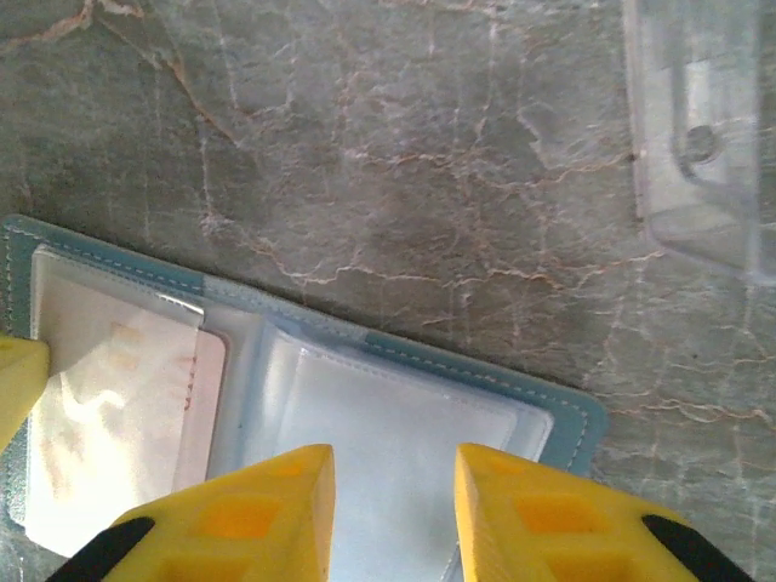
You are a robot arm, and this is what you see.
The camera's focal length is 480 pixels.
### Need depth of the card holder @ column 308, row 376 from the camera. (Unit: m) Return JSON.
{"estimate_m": 0.122}

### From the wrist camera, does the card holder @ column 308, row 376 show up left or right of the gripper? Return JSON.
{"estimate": "left"}

